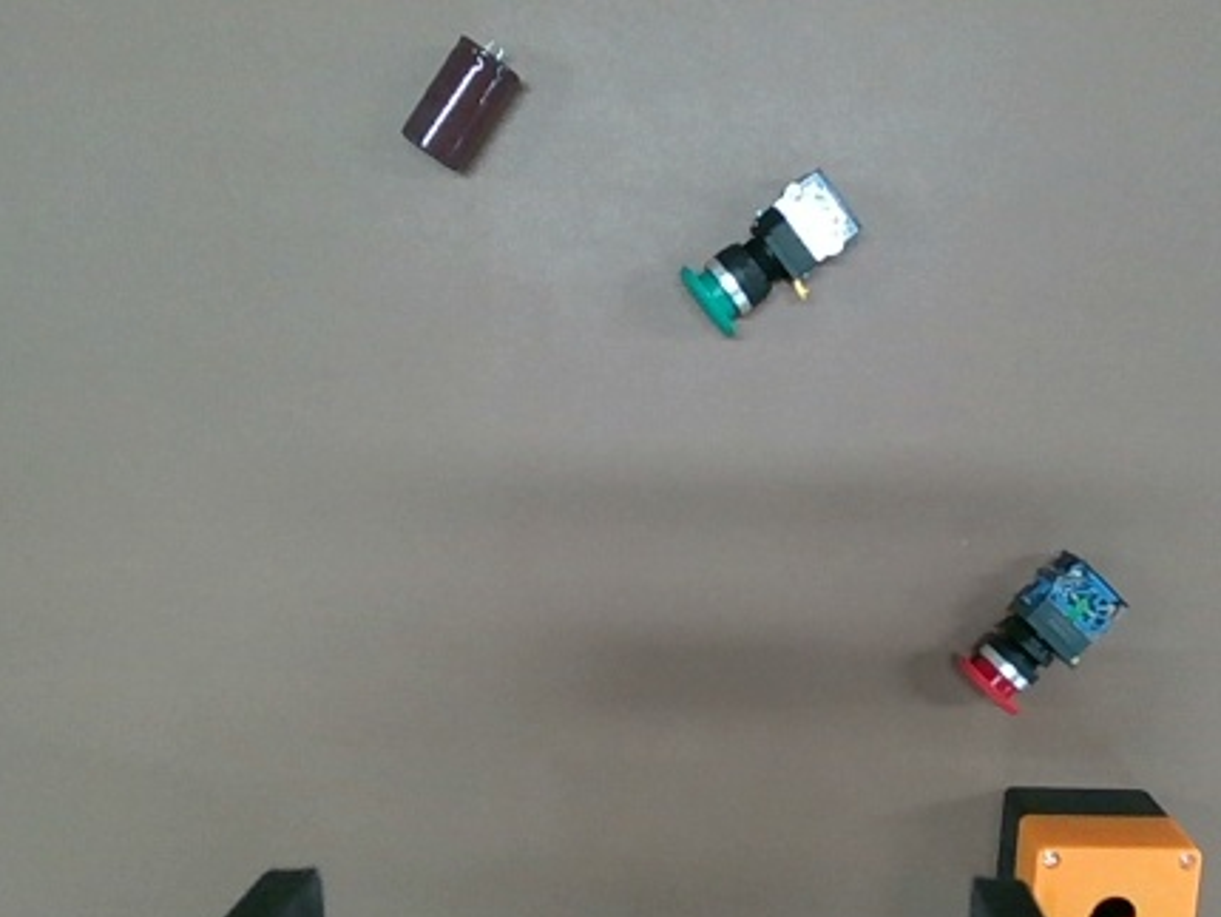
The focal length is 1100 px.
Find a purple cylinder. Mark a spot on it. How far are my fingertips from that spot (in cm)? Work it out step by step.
Where the fingertips would meet: at (656, 901), depth ≈ 16.4 cm
Purple cylinder: at (472, 92), depth ≈ 47.5 cm
Forward = object depth - fingertip depth = 47.5 - 16.4 = 31.1 cm
Right of the fingertips ≈ -10.0 cm
Down from the fingertips ≈ -23.7 cm
Distance = √(forward² + right² + down²) = √(31.1² + (-10.0)² + (-23.7)²) = 40.4 cm
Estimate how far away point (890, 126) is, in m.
0.500
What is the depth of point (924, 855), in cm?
57.1
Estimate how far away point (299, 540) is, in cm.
53.8
